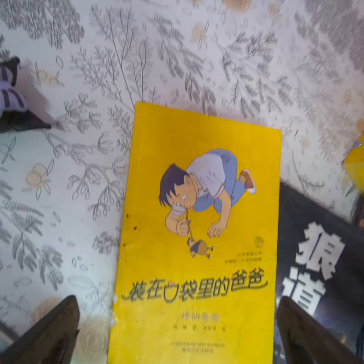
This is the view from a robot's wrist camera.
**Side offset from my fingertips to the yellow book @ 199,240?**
right: 20 millimeters

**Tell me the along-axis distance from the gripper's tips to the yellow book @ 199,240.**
approx. 86 millimeters

